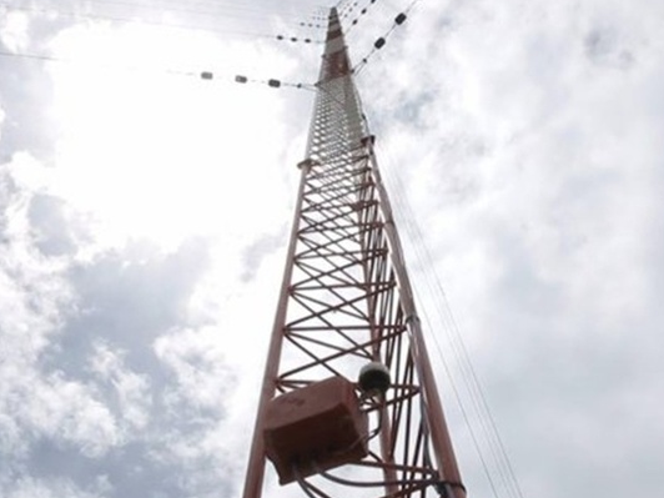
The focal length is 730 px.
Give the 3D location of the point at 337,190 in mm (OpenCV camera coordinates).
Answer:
(135, -1400, 17357)

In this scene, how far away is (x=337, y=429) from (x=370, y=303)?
19.9ft

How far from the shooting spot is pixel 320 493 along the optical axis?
295 inches

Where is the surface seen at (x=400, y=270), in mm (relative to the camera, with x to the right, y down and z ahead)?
(1083, 338, 11532)

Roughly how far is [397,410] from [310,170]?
10.4 metres

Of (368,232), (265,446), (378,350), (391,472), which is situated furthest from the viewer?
(368,232)

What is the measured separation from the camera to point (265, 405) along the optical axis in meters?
9.23

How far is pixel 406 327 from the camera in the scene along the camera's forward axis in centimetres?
992

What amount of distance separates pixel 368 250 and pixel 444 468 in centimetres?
777

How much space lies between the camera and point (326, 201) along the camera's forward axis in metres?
16.7

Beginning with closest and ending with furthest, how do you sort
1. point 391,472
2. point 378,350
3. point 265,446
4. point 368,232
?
point 265,446, point 391,472, point 378,350, point 368,232

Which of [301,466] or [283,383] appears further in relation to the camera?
[283,383]

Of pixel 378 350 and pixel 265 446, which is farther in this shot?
pixel 378 350

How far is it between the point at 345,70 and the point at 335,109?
427 cm

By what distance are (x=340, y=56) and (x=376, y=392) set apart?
893 inches

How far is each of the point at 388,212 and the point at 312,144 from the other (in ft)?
23.7

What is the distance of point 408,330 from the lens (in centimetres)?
953

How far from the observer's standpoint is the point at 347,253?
14434 mm

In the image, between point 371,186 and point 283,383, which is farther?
point 371,186

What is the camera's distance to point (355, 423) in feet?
23.5

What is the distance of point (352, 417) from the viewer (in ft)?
23.3

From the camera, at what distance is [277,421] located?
7194 mm

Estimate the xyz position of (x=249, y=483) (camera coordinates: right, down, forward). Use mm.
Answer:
(-856, 2426, 7584)
